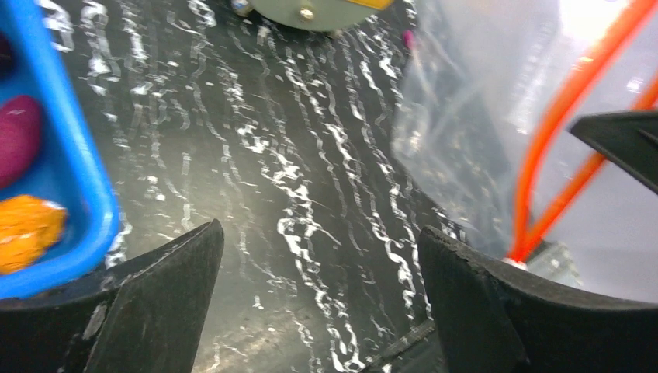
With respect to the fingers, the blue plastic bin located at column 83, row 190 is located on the left.
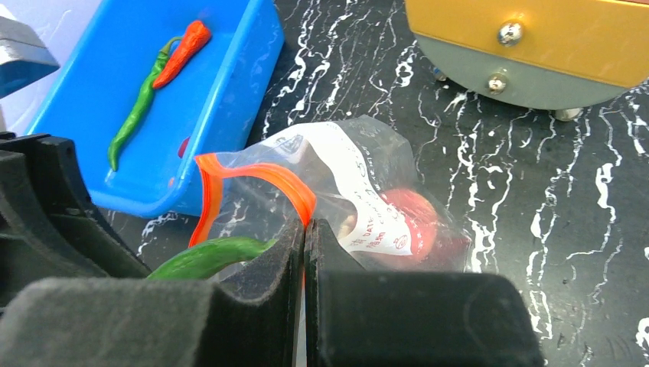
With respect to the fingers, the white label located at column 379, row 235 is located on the right.
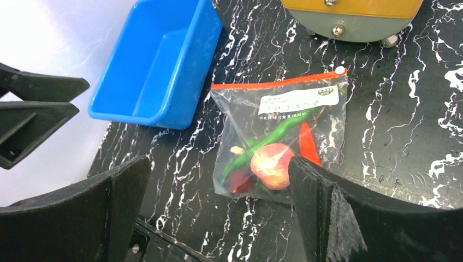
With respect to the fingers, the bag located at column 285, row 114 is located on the right.
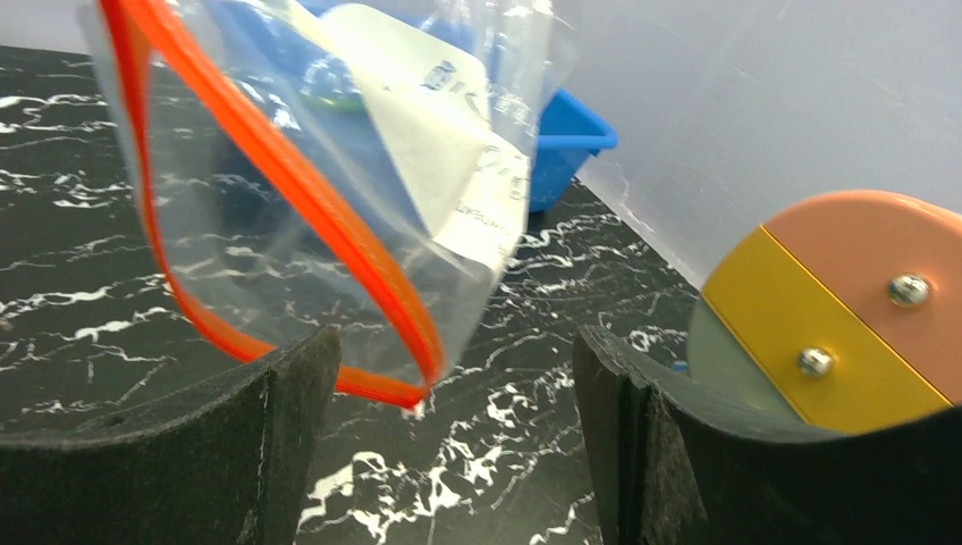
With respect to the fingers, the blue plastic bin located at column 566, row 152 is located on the right.
